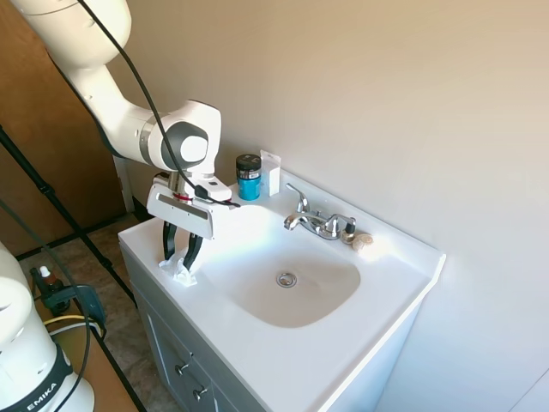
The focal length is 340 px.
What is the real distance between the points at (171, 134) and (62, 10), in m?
0.220
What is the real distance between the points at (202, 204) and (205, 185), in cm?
3.7
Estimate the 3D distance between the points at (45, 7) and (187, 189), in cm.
35.6
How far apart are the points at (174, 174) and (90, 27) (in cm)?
31.7
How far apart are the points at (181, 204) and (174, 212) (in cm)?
2.5
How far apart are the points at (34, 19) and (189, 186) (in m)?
0.344
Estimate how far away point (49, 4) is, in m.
0.343
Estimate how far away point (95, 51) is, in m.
0.392
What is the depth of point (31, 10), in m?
0.350
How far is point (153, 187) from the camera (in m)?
0.727
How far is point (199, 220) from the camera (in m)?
0.672
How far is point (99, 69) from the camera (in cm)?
50.8
